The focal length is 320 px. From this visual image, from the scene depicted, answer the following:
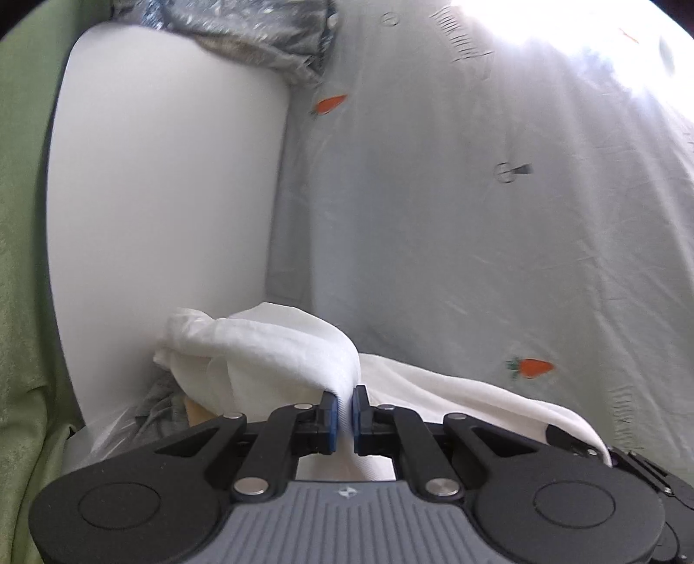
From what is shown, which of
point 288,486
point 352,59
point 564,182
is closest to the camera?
point 288,486

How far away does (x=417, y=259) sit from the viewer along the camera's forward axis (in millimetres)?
442

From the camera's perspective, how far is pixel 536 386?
38.9 centimetres

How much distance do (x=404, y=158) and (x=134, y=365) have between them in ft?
1.556

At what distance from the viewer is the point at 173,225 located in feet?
1.265

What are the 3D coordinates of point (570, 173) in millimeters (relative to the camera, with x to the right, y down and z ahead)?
(252, -159, 273)

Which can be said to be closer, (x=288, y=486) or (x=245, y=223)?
(x=288, y=486)

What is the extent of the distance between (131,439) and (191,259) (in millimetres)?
267

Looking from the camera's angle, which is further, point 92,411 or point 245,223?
point 245,223

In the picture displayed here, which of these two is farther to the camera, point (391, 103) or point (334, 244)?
point (334, 244)

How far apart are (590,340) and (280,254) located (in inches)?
19.94

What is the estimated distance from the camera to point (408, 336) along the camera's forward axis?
48.4cm

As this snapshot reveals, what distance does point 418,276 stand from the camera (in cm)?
44.8

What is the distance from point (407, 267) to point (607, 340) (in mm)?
298

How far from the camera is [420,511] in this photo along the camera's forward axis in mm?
52

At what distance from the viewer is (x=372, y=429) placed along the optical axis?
0.098 meters

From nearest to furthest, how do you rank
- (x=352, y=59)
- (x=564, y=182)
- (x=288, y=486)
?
(x=288, y=486) < (x=564, y=182) < (x=352, y=59)

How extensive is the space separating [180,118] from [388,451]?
438mm

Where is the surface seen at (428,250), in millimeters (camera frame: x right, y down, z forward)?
(113, -88, 428)

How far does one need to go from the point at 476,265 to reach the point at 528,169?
0.145 m

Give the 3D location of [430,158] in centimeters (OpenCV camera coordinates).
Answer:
(10.9, -20.1, 37.1)

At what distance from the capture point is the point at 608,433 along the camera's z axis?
12.68 inches

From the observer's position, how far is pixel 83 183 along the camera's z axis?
0.800 feet
